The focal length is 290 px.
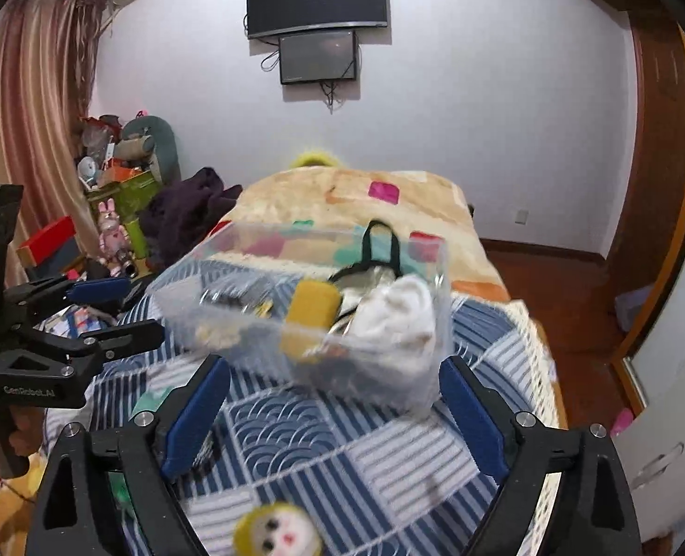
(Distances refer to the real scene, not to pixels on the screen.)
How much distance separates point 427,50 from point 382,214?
1154 millimetres

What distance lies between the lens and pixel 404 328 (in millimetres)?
199

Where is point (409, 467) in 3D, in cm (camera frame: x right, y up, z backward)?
(4.8, -13.2, -16.6)

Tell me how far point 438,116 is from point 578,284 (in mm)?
1331

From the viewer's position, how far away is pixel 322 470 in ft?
0.546

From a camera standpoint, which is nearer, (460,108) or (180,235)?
(180,235)

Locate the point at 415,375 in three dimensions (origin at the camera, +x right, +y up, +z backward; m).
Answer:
(0.048, -0.063, -0.176)

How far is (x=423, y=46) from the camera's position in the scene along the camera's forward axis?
1.081 metres

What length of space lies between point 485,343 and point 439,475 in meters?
0.135

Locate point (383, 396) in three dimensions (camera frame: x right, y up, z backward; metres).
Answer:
(0.031, -0.089, -0.202)

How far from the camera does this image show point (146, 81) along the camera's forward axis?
1.224 meters

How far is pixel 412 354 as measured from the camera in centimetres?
16.6

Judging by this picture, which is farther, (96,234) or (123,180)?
(96,234)

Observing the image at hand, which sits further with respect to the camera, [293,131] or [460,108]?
[293,131]

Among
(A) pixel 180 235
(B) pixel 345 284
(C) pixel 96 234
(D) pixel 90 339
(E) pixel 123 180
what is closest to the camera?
(D) pixel 90 339

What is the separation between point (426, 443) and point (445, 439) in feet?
0.050

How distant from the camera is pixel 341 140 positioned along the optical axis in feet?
4.732

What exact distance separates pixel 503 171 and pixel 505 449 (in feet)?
5.721

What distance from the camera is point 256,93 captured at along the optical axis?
4.297 ft

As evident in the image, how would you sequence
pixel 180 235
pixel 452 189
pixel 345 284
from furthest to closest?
pixel 452 189 > pixel 180 235 > pixel 345 284

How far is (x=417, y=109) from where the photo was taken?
129.3 cm

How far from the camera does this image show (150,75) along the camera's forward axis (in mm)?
1201

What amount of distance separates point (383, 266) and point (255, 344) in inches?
6.08
